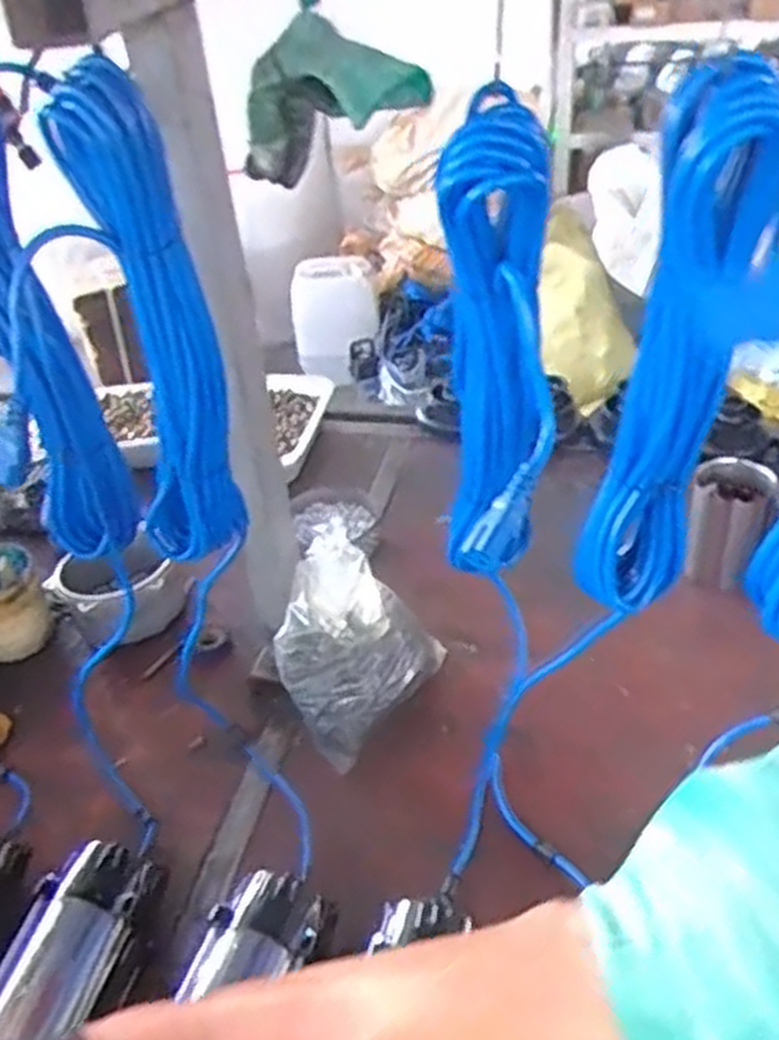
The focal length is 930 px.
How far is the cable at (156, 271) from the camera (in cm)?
64.1
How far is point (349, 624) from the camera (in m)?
0.93
